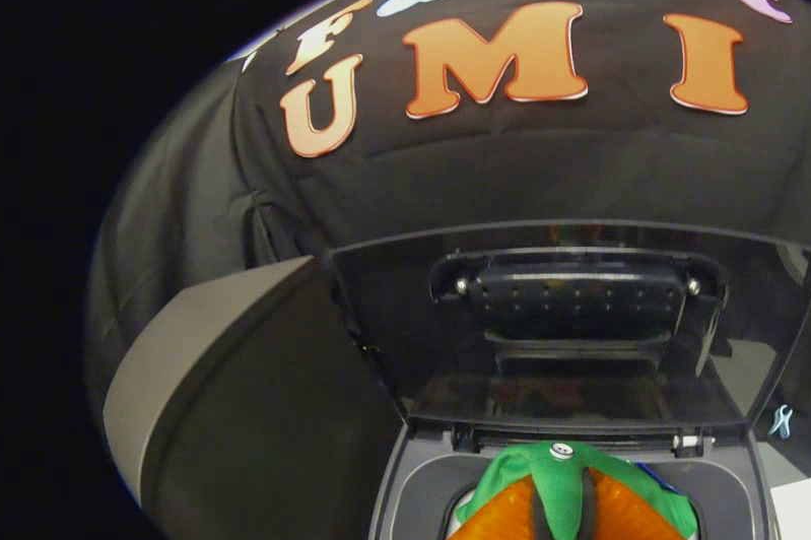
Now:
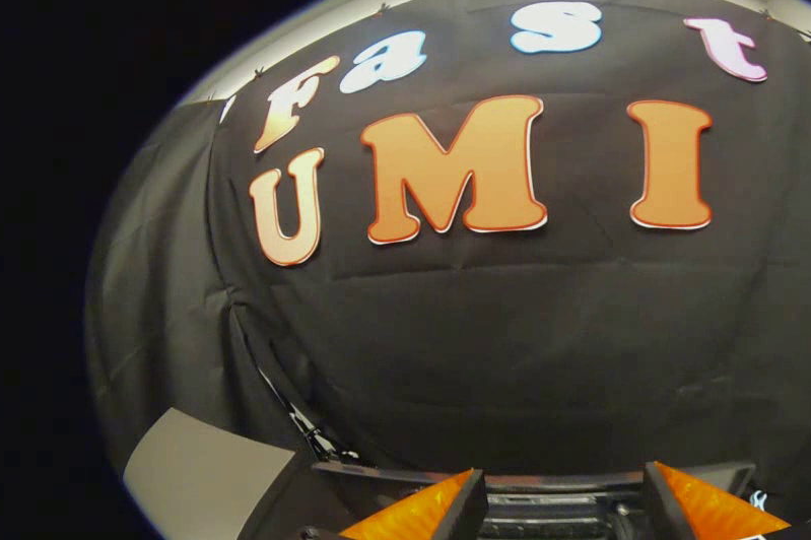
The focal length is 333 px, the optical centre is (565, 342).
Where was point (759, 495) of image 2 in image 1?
[785, 410]
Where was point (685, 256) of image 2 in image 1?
[724, 135]
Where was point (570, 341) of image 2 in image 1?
[609, 206]
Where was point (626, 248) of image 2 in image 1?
[667, 121]
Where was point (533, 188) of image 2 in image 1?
[574, 66]
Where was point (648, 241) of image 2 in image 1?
[688, 118]
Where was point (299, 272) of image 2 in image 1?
[331, 158]
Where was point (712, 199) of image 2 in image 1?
[747, 93]
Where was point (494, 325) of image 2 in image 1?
[532, 189]
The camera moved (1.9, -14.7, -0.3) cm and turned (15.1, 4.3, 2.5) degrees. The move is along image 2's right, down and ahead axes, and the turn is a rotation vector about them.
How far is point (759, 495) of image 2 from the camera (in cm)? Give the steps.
Same point in image 1: (785, 410)
Lens distortion: too large to triangulate
Depth ≈ 87.8 cm
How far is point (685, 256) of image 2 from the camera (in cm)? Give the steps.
Same point in image 1: (724, 135)
Lens distortion: too large to triangulate
Depth ≈ 62.2 cm
